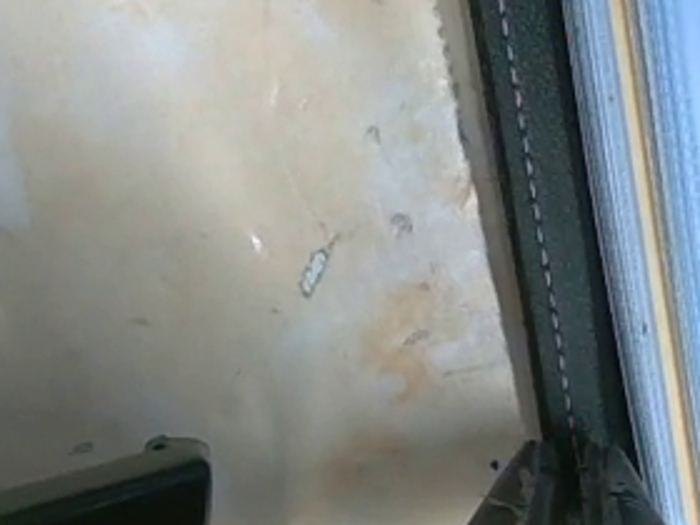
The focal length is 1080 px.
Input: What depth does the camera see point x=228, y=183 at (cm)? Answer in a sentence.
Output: The depth of point x=228, y=183 is 13.9 cm.
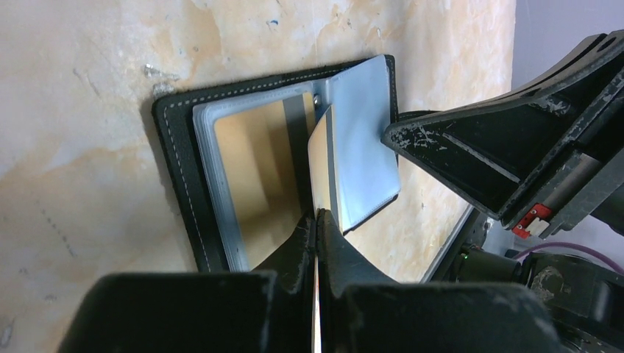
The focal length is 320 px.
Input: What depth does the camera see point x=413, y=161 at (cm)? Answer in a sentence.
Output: The depth of point x=413, y=161 is 19.4 cm.
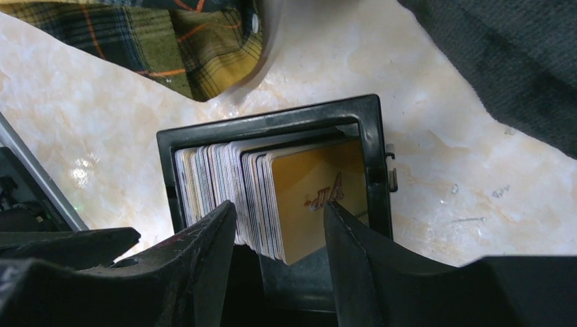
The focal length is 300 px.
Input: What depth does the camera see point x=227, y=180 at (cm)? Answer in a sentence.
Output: The depth of point x=227, y=180 is 15.3 cm.
